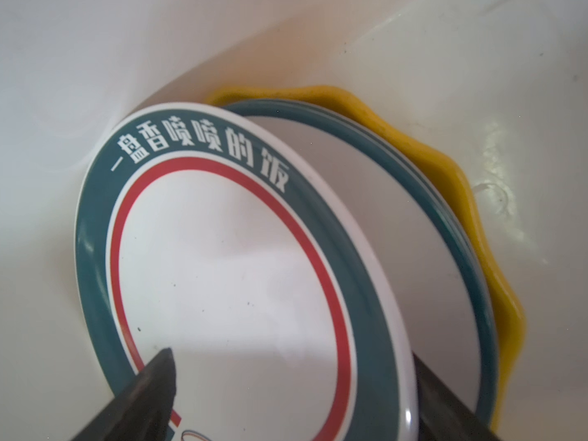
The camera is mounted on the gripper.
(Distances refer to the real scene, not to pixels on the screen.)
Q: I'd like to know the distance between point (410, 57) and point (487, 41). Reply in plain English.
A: approx 3.0 cm
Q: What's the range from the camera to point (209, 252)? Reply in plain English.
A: 12.5 cm, roughly.
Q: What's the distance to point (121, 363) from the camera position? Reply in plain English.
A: About 16.8 cm.
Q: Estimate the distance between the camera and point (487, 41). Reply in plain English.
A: 11.9 cm.
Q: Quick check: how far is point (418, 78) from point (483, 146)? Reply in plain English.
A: Looks like 4.1 cm.
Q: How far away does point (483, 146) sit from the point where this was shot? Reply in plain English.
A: 12.9 cm, roughly.
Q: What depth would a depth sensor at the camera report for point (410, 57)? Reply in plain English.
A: Depth: 12.8 cm.
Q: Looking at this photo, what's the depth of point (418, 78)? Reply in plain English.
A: Depth: 13.0 cm.
